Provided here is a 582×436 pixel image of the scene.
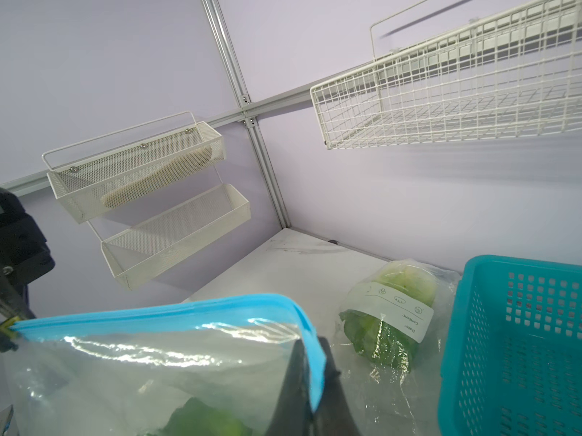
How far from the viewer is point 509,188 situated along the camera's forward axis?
34.5 cm

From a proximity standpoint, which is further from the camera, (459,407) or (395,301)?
(395,301)

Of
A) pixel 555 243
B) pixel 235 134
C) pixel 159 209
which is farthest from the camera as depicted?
pixel 235 134

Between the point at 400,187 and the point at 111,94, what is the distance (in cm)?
68.8

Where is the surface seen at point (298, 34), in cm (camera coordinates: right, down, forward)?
(1.7, -36.5, 51.2)

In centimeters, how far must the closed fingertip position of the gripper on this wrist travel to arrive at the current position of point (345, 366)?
36.4

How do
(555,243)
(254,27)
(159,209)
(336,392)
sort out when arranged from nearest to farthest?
(336,392)
(555,243)
(254,27)
(159,209)

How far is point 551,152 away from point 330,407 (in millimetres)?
423

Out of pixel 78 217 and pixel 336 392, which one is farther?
pixel 78 217

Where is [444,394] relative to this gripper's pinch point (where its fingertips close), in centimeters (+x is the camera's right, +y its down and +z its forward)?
(14.3, 11.3, 13.6)

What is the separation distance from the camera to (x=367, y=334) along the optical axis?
0.349 meters

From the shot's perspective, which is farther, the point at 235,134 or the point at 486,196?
the point at 235,134

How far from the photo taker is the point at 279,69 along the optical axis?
1.982 feet

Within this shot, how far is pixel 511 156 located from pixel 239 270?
68.7 cm

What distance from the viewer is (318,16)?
0.456 meters

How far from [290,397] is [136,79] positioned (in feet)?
2.496

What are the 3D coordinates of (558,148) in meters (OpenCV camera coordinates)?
(0.344, -0.083, 0.286)

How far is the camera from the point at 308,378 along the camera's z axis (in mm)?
73

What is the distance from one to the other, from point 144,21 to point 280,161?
0.460m

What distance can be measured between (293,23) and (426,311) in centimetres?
56.4

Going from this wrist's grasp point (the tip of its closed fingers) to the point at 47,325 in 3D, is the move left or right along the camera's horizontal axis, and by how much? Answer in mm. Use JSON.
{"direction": "left", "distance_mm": 148}

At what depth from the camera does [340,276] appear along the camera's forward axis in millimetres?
590

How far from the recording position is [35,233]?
0.748 ft

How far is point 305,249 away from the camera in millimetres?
744

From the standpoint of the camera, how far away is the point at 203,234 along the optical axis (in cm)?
62.9

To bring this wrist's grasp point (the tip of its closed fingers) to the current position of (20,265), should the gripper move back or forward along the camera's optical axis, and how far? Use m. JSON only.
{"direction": "forward", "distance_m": 0.102}

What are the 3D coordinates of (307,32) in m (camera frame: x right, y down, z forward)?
(0.036, -0.354, 0.492)
